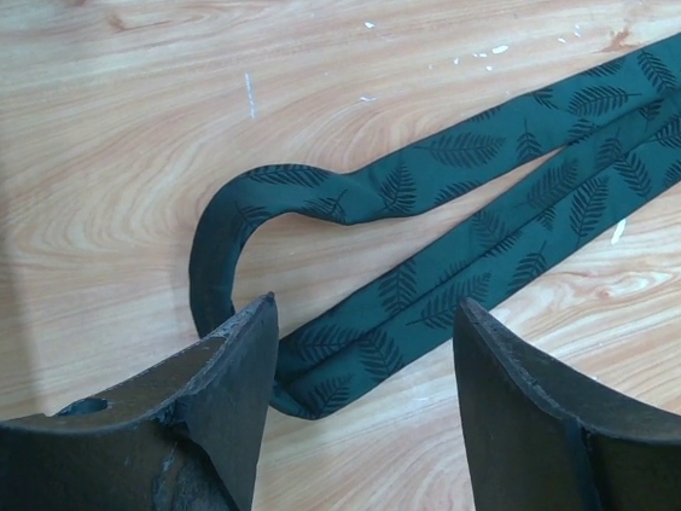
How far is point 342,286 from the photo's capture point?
23.4cm

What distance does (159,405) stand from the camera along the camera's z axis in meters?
0.076

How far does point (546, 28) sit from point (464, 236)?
13.0cm

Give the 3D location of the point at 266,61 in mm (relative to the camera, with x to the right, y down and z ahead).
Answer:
(-35, -91, 246)

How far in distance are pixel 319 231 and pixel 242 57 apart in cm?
9.0

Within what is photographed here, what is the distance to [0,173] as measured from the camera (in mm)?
220

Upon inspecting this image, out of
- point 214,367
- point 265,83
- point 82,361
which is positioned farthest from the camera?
point 265,83

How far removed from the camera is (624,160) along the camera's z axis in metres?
0.263

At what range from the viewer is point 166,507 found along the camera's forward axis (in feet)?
0.219

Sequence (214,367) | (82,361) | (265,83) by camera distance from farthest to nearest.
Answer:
(265,83), (82,361), (214,367)

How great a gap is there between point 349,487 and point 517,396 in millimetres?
157

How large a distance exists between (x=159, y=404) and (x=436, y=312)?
171 millimetres

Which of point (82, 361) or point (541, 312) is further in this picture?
point (541, 312)

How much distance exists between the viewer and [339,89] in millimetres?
249

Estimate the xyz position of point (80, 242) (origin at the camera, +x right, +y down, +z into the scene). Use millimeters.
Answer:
(-107, -6, 220)

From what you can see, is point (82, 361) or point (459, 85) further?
point (459, 85)

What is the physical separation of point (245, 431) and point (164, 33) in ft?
0.658

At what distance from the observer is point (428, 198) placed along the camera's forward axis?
0.790ft

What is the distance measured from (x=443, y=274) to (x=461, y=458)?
0.082 meters

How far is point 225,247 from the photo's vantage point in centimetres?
20.7

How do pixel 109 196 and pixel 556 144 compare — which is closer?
pixel 109 196

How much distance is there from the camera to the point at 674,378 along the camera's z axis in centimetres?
25.1

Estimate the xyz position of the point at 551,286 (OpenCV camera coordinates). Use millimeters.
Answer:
(103, 15, 250)
